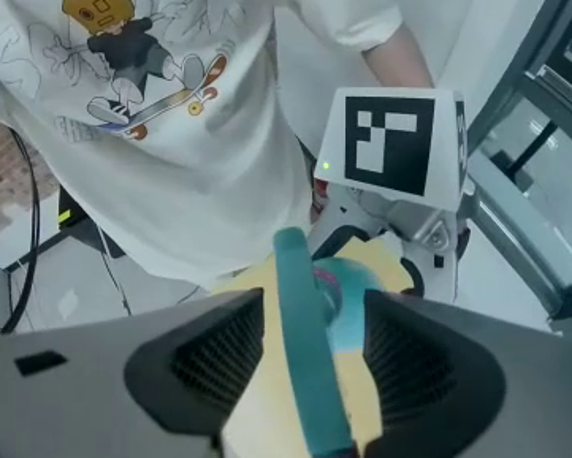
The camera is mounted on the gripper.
**which is deeper the point at x=197, y=51 or the point at x=178, y=116**
point at x=178, y=116

**Can you tell me which is farther away, the point at x=113, y=73 or the point at x=479, y=51?**
point at x=479, y=51

**The point at x=202, y=219 is less than 0.2 meters from camera, true?**
no

**In this picture, how far from the camera is the point at x=420, y=224, in m? Digits only.**
0.130

**What depth does the camera see the point at x=121, y=32 at, in m? Digits only.**
0.129

**What's the spatial distance between the point at x=197, y=51 and the point at x=113, y=73, in m? Digits only.**
0.077

